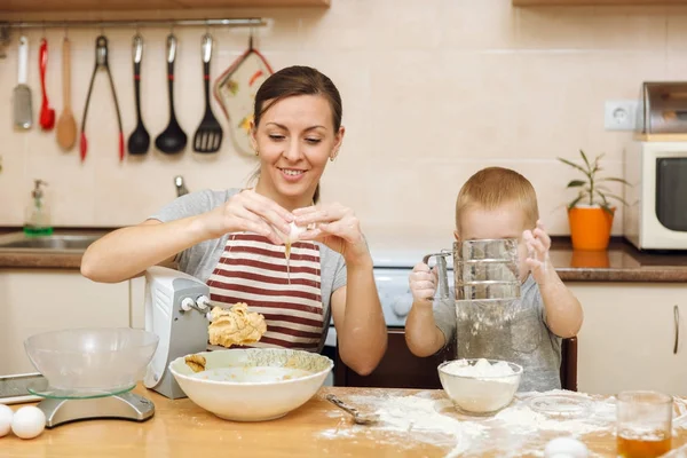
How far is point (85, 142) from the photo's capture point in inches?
116

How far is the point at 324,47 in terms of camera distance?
284cm

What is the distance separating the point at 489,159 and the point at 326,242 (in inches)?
53.9

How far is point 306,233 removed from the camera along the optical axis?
1438mm

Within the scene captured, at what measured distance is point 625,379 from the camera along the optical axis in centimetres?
226

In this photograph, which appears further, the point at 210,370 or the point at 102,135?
the point at 102,135

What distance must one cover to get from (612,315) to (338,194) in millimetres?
1012

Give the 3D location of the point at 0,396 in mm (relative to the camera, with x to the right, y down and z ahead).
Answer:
(-540, 264, 1370)

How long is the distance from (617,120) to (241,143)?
122cm

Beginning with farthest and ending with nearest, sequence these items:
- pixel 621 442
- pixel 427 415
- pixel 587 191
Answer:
pixel 587 191 → pixel 427 415 → pixel 621 442

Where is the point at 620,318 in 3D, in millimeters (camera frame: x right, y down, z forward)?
(712, 231, 2238)

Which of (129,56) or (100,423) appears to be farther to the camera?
(129,56)

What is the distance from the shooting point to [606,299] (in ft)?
7.34

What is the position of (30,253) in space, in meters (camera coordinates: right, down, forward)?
(-0.86, 0.07, 2.40)

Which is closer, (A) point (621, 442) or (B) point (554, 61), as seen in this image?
(A) point (621, 442)

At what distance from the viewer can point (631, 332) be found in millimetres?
2242

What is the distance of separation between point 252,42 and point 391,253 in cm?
95

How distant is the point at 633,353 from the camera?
2.25 meters

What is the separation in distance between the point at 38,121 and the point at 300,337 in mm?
1634

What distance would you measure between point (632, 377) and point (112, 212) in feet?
5.71

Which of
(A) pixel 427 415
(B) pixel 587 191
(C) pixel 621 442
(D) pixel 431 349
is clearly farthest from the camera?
(B) pixel 587 191

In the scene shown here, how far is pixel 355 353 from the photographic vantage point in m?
1.67

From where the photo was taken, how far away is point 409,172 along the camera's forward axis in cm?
285
